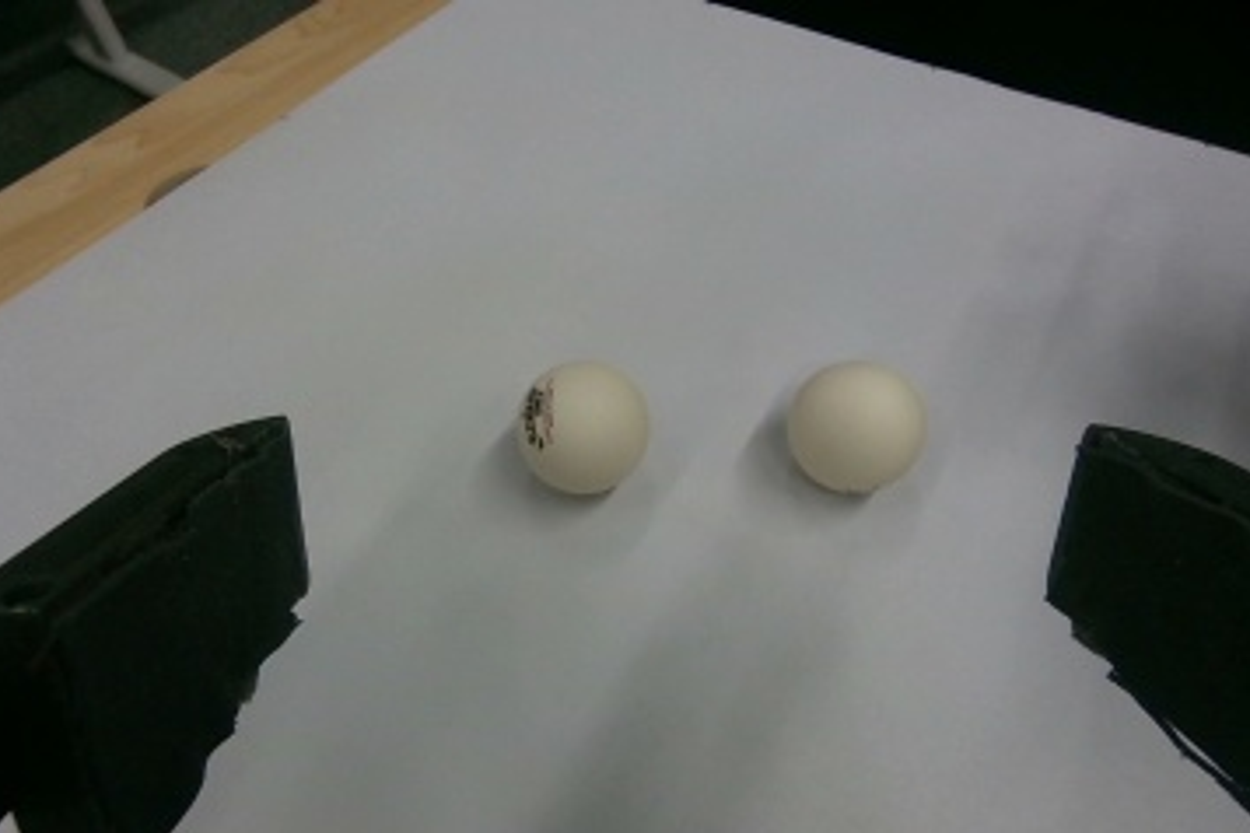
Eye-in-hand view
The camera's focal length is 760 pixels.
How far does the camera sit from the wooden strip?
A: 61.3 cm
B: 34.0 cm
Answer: B
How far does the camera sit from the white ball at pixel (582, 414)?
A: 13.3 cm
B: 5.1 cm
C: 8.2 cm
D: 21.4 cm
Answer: D
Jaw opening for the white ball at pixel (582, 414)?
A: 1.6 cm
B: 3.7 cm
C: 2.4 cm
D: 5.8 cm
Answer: B
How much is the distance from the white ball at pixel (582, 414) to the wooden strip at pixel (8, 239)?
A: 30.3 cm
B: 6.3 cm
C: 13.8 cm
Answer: A
